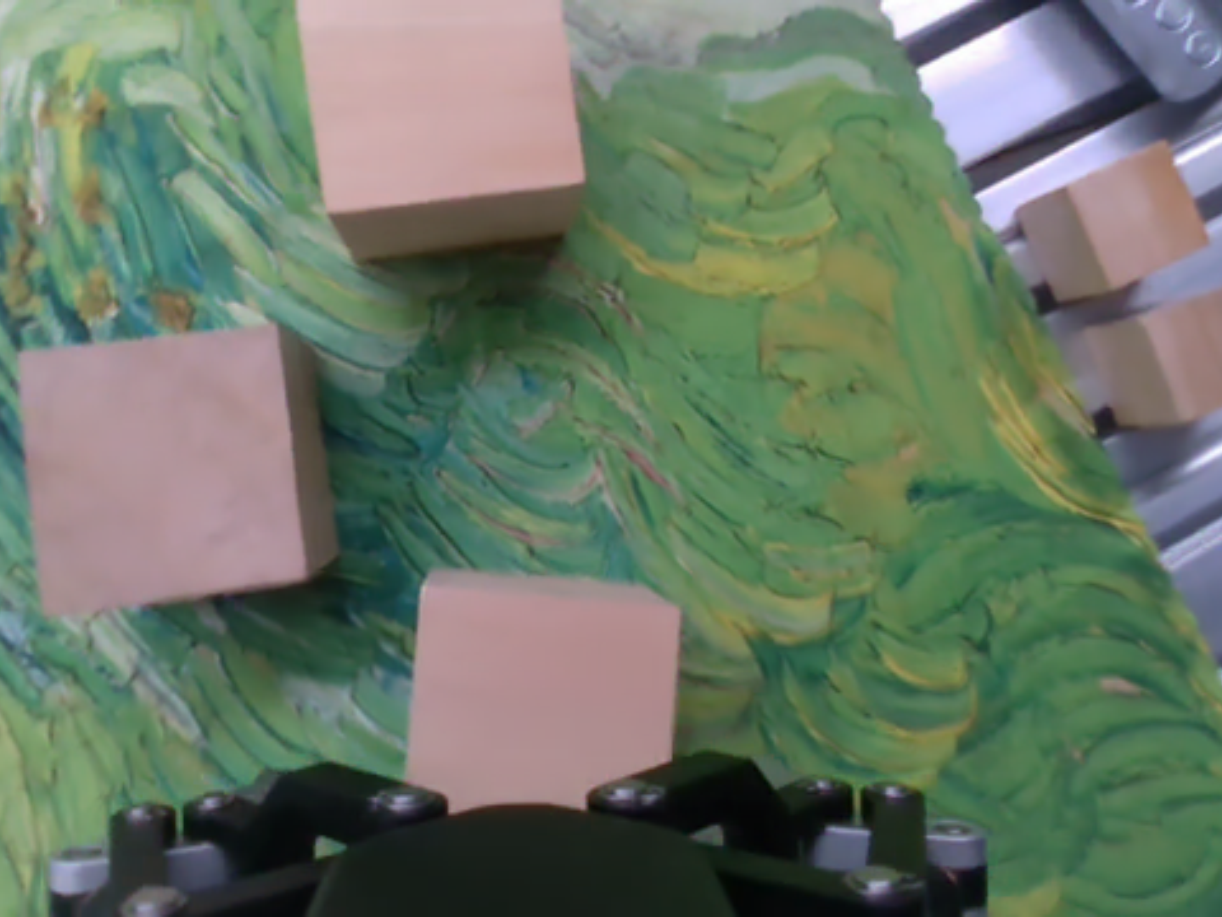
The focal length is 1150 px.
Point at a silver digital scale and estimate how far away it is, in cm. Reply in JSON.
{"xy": [1187, 39], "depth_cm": 32.1}
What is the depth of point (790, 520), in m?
0.33
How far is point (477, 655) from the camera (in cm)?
26.1
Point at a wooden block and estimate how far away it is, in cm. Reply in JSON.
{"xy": [441, 85], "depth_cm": 26.3}
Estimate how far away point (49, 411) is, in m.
0.26
